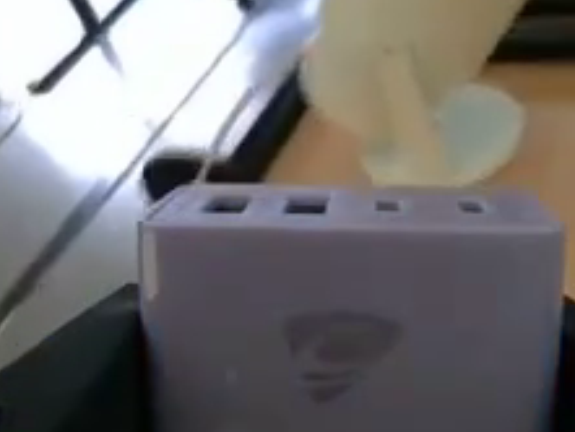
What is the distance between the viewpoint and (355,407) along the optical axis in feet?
0.296

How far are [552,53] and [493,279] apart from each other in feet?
1.725

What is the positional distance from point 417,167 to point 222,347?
1.408ft

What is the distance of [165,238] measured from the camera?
0.291 ft

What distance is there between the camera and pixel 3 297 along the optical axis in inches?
81.73

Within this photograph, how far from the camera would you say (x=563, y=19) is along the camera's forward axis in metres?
0.602

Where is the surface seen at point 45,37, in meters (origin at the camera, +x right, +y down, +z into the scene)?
(-0.953, -0.701, 3.242)

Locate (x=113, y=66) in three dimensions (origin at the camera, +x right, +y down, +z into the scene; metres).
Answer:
(-0.600, -0.514, 2.846)

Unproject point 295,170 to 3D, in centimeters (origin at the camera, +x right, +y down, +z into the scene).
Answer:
(0.5, -3.2, 58.4)

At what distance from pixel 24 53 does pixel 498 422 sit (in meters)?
3.344

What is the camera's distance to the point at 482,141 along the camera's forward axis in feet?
1.715

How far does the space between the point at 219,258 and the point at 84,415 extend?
0.022 meters

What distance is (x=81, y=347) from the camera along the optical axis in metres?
0.085

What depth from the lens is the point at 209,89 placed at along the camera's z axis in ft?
8.192

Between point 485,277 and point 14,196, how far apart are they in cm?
247.2

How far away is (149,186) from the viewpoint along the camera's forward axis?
23.33 inches

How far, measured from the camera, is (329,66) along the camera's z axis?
0.492 metres
